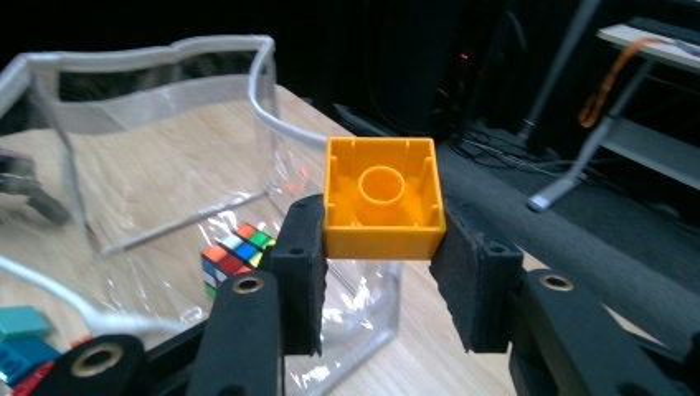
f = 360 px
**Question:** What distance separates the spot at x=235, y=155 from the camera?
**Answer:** 52.3 centimeters

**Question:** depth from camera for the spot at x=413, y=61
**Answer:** 163.2 centimeters

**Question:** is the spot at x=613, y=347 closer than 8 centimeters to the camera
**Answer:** yes

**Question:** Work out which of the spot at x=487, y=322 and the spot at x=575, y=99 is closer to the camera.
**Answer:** the spot at x=487, y=322

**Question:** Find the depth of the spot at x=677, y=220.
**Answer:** 172.5 centimeters

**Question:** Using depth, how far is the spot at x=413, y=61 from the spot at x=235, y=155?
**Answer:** 132.4 centimeters

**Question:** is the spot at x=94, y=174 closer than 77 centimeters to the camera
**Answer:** yes

